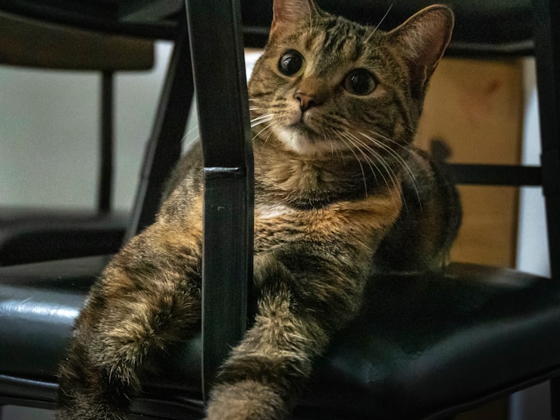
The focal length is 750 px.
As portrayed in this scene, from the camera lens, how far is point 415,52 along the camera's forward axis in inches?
22.4

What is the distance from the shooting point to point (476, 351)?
0.53 m

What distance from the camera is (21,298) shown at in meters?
0.62

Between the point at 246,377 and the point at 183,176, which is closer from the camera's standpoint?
the point at 246,377

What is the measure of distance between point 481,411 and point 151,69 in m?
0.96

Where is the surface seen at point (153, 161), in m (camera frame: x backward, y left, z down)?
(-0.85, 0.14, -0.06)

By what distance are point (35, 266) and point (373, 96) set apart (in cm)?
37

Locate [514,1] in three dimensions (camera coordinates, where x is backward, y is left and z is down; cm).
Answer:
(-66, -21, -18)

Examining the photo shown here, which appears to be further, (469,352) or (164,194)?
(164,194)

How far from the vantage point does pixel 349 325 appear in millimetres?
515

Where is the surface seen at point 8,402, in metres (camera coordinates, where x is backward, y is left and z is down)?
(-0.62, 0.22, 0.16)

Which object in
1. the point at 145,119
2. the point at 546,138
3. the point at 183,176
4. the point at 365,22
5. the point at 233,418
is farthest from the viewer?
the point at 145,119

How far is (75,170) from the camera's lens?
1.71 metres

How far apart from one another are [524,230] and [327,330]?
42 cm

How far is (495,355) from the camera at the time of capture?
546 millimetres

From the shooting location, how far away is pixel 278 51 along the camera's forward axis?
1.91ft

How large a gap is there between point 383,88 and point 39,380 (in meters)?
0.35

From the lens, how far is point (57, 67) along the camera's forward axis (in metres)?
1.54

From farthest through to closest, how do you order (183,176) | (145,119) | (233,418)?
(145,119)
(183,176)
(233,418)

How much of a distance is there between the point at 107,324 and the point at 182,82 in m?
0.29

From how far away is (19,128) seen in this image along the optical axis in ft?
5.45

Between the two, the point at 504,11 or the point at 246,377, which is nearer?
the point at 246,377

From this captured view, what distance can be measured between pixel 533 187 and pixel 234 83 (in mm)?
464
